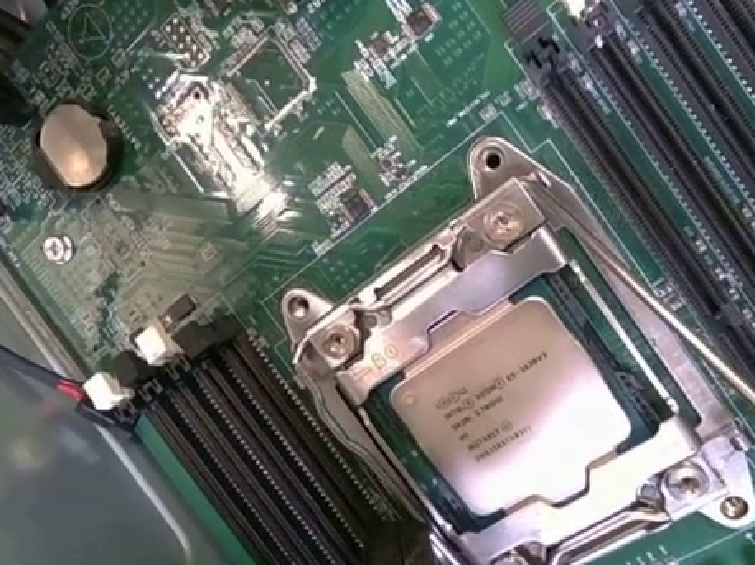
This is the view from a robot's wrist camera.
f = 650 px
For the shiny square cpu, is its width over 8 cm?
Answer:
nope
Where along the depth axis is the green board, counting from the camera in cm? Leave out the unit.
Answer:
15.2
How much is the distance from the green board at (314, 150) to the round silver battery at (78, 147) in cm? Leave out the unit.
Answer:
6.1
